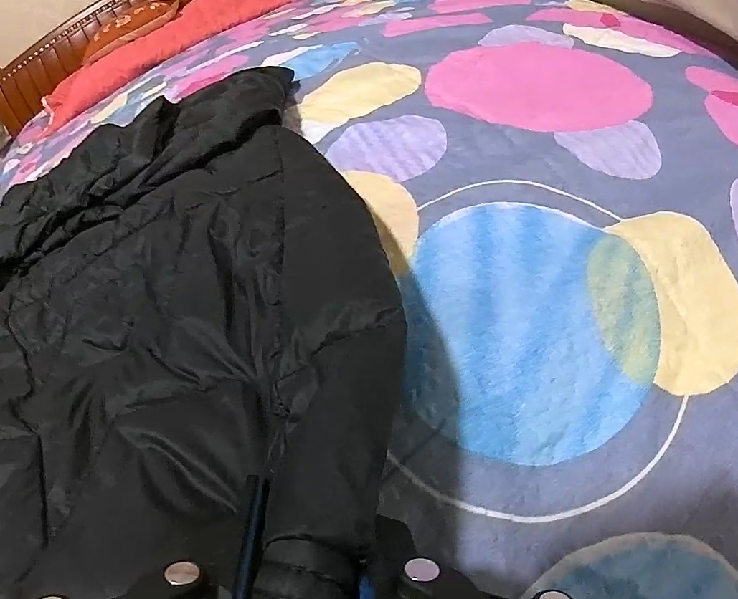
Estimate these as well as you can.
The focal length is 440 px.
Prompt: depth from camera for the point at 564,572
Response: 9.3 centimetres

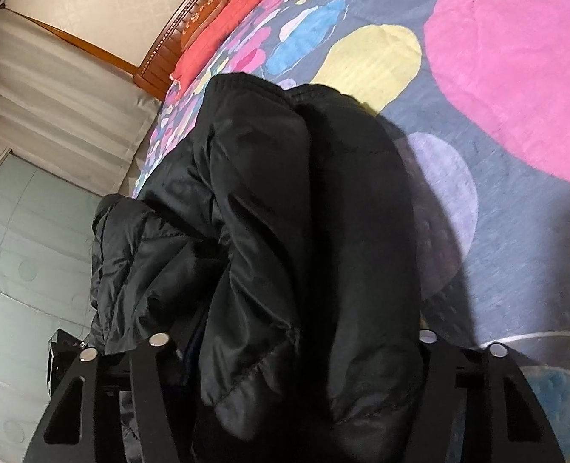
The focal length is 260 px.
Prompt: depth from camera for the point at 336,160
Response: 9.3 centimetres

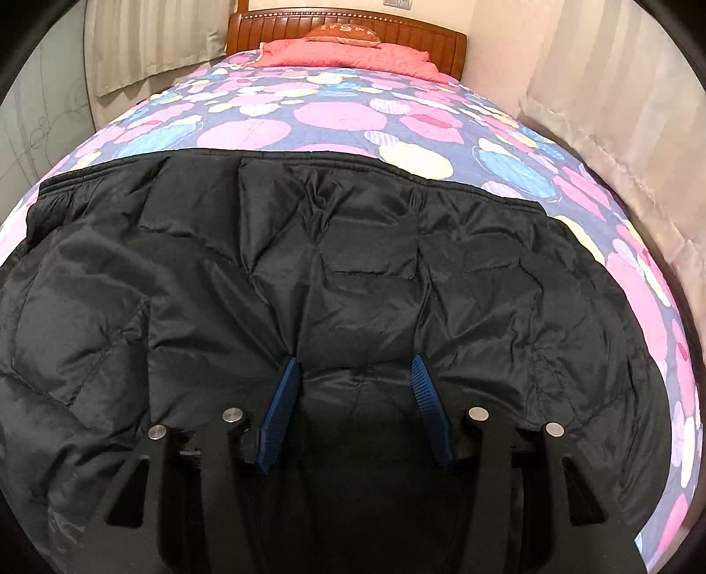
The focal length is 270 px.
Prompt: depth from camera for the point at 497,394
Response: 11.1 centimetres

